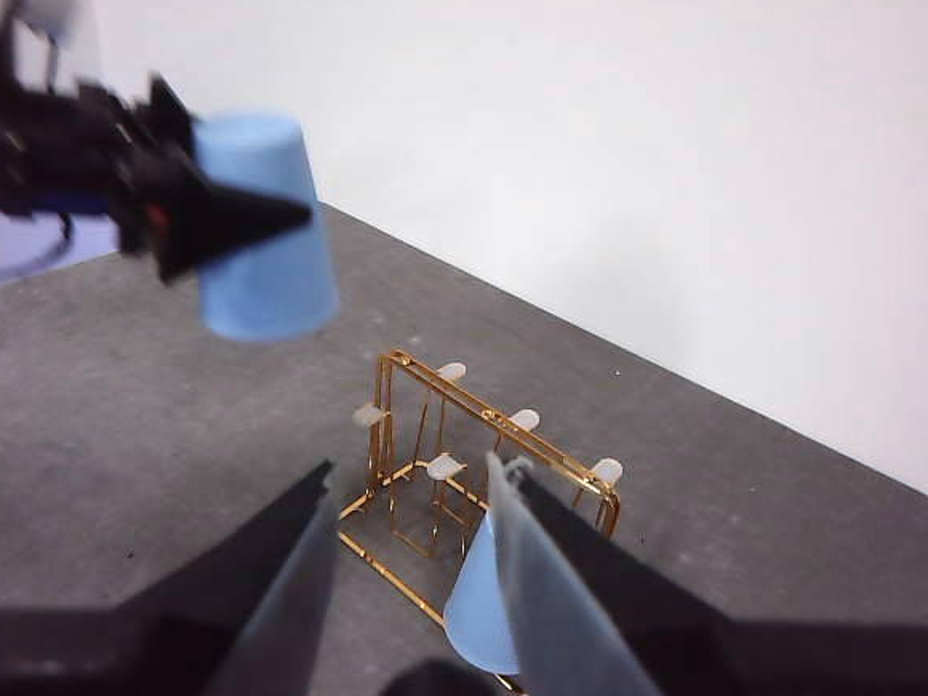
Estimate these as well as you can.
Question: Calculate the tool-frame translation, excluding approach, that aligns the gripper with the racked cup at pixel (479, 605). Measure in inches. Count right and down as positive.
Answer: (1.4, 11.0)

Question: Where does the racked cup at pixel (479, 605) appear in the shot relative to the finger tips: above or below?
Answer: below

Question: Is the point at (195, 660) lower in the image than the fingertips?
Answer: yes

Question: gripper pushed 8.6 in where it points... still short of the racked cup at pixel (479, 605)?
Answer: yes

